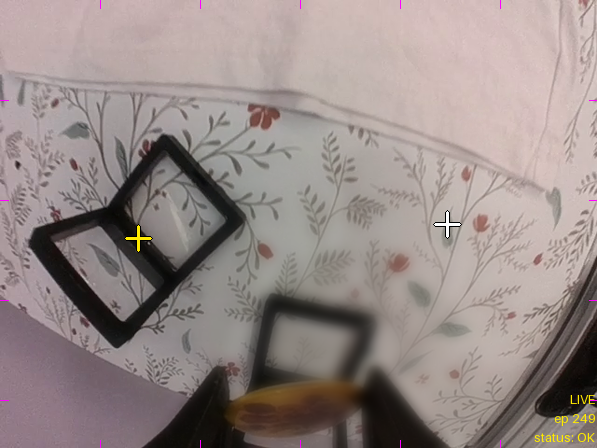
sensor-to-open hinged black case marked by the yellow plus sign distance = 18.7 cm
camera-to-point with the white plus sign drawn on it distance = 17.2 cm
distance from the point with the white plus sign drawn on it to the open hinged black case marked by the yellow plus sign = 19.0 cm
